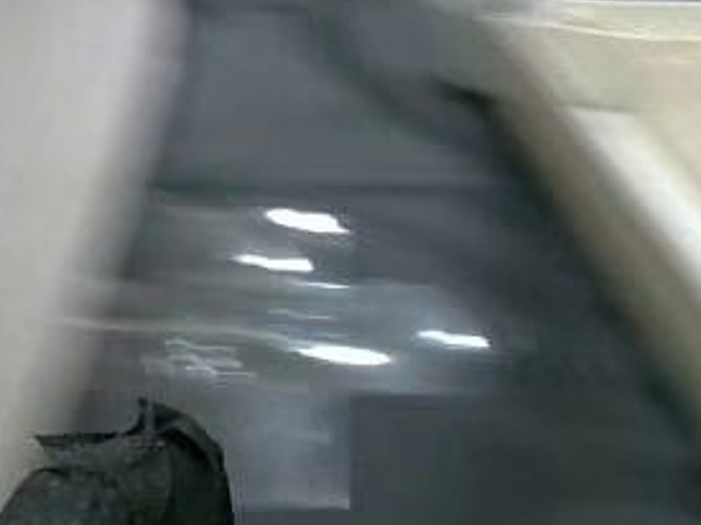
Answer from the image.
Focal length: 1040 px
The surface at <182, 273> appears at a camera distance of 37.3 centimeters.
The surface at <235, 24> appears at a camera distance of 59.7 centimeters.
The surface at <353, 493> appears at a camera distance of 27.9 centimeters.
